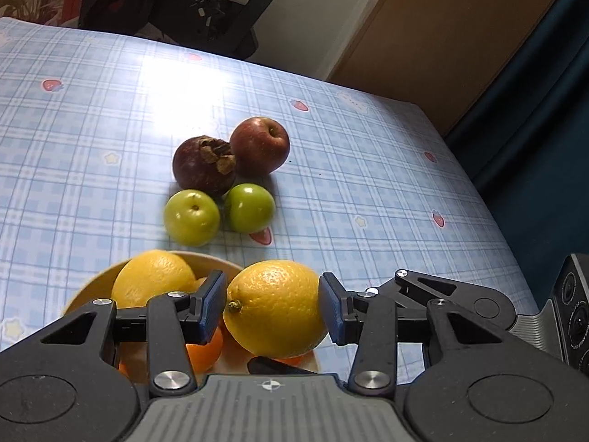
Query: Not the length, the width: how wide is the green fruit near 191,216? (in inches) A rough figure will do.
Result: Probably around 2 inches.
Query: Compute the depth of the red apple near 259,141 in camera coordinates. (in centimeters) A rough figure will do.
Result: It's roughly 33 centimeters from the lens.
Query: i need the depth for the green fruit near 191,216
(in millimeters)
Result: About 264 millimeters from the camera.
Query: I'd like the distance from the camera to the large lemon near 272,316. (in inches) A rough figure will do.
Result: The camera is 6 inches from the large lemon near 272,316.
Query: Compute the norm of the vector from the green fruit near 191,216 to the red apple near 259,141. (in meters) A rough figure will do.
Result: Roughly 0.11 meters.
